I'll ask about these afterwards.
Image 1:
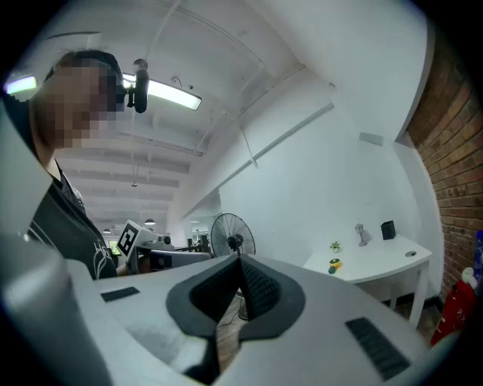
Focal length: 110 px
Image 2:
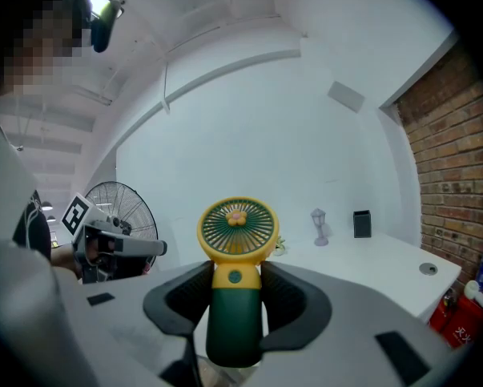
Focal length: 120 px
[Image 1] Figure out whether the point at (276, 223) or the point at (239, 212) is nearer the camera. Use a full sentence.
When the point at (239, 212) and the point at (276, 223) are compared by distance to the camera, the closer is the point at (276, 223).

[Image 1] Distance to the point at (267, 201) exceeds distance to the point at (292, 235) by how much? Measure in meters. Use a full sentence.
Along the optical axis, the point at (267, 201) is offset behind the point at (292, 235) by 0.28 metres.

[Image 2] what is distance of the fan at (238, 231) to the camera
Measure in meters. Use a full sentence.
The estimated depth of the fan at (238, 231) from the camera is 0.10 metres.

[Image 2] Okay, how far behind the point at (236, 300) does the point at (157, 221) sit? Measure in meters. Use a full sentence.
Subtracting the depth of the point at (236, 300) from that of the point at (157, 221) gives 0.82 metres.

